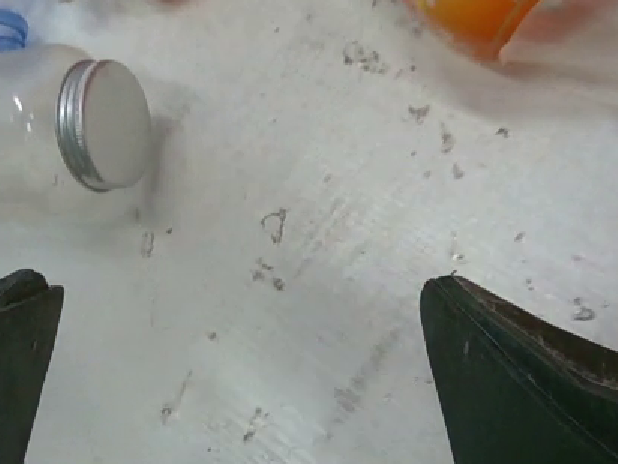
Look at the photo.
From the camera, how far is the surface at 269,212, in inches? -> 10.6 inches
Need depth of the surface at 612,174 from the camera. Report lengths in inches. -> 9.3 inches
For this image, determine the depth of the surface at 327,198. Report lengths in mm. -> 264 millimeters
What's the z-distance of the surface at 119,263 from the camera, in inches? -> 11.2 inches
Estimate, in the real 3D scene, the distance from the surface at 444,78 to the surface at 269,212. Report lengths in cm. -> 8.8 centimeters
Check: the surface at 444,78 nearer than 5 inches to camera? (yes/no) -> no
